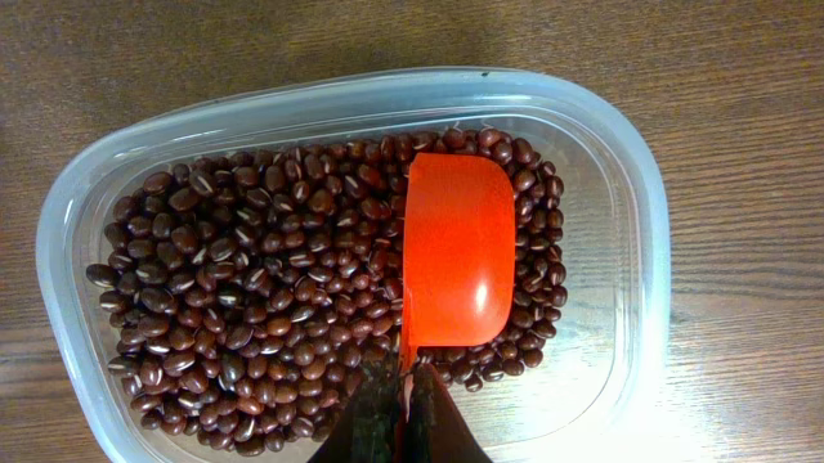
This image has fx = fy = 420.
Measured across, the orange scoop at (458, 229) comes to 3.0 centimeters.
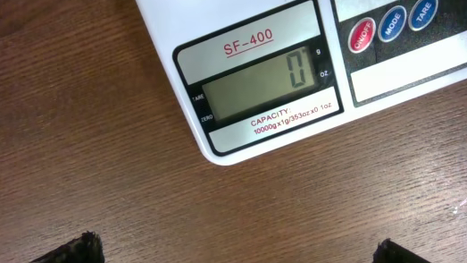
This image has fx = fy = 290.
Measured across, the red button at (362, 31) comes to 1.0 centimeters.
